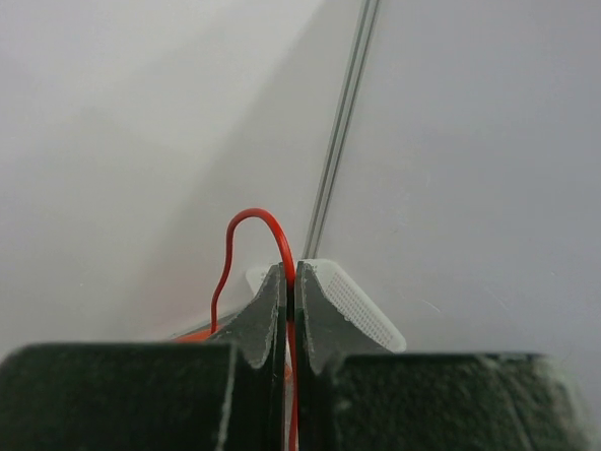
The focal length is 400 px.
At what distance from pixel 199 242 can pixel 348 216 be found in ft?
1.26

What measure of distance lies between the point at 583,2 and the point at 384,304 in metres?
0.69

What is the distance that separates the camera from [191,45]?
2.051 ft

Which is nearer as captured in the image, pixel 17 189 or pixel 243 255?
pixel 17 189

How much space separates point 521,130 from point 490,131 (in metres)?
0.05

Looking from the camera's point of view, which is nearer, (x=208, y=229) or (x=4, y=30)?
(x=4, y=30)

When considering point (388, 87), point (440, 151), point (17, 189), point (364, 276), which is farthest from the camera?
point (364, 276)

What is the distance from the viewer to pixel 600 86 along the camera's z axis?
0.61 metres

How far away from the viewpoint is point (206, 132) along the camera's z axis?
72.2 cm

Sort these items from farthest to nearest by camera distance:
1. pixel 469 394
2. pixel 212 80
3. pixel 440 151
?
pixel 440 151 > pixel 212 80 > pixel 469 394

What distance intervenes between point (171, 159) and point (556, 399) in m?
0.72

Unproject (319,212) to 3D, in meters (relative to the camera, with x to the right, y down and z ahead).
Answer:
(0.050, -0.034, 1.056)

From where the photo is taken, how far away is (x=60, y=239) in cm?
62.4

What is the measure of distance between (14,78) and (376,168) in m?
0.69

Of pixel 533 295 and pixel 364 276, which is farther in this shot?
pixel 364 276

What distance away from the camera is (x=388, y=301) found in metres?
0.98

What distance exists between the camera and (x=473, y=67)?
731 mm

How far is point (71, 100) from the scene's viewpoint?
54.5 cm

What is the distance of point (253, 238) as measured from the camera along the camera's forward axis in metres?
0.94

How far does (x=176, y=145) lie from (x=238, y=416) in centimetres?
70.2

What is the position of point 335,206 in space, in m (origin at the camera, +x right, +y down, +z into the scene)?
(0.091, -0.049, 1.037)

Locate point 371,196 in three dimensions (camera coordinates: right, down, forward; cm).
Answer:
(16.8, -6.9, 95.1)

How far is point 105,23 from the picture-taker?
531 mm
